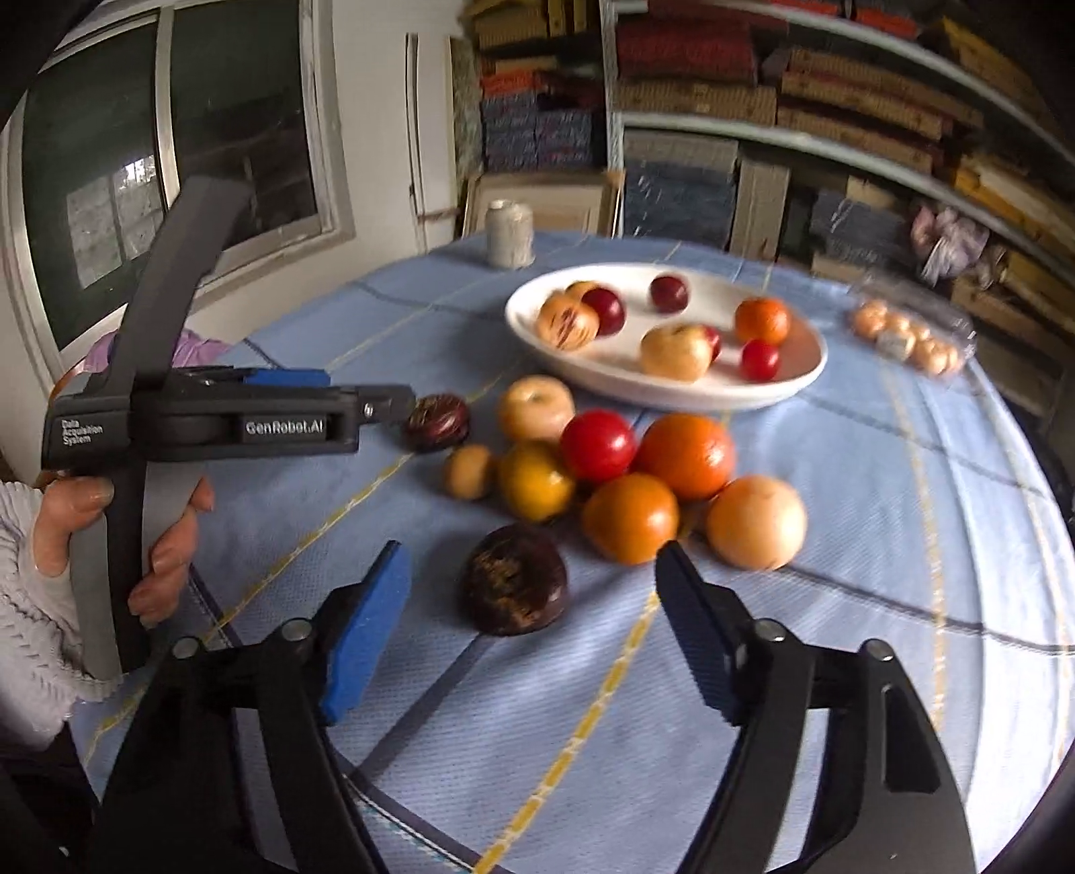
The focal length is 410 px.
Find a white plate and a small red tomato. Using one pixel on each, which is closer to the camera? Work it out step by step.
White plate: pixel (588, 365), depth ≈ 22.8 cm
Small red tomato: pixel (598, 444), depth ≈ 16.4 cm
Comparison: 16.4 < 22.8
Answer: small red tomato
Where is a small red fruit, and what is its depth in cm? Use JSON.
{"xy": [598, 298], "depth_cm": 30.4}
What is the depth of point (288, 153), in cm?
97.1
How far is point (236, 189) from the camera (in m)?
0.097
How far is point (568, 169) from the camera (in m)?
1.328
